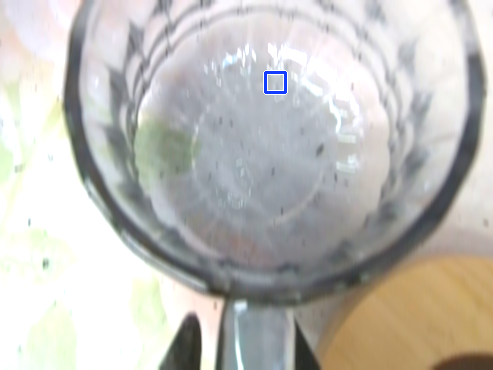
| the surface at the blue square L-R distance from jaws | right: 2.0 cm |
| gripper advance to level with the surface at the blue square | 9.2 cm |
